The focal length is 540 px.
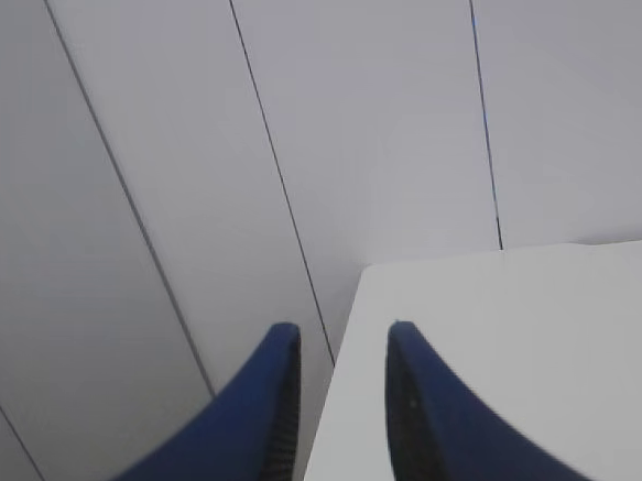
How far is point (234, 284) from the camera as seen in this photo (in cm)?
122.1

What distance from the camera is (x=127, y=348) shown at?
113.7 centimetres

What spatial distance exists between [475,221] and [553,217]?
141mm

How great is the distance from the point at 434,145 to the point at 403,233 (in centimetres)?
19.5

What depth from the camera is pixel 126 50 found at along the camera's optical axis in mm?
1000

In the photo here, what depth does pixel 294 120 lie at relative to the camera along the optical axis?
1.012 meters

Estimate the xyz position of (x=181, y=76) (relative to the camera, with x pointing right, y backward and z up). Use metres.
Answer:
(-0.260, -1.006, 0.306)

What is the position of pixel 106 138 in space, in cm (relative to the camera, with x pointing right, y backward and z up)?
(-43.2, -110.0, 20.7)

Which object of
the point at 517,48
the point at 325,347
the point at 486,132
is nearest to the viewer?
the point at 517,48

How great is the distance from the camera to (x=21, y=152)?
92.6 cm

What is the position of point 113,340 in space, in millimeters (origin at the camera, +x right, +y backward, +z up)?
(-412, -1104, -199)

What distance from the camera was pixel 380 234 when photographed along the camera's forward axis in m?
1.099

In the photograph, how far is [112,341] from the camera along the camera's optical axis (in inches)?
43.36

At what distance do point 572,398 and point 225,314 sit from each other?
791 mm

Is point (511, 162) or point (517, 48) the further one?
point (511, 162)

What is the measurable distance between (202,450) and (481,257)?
41.40 inches

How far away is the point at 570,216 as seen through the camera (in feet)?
3.295

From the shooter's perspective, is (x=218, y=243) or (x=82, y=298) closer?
(x=82, y=298)

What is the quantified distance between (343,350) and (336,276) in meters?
0.286

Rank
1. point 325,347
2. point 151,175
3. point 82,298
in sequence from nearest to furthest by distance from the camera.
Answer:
point 82,298 → point 151,175 → point 325,347

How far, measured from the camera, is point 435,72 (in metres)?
0.923

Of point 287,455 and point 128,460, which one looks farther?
point 128,460

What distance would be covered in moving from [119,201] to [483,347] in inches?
29.97
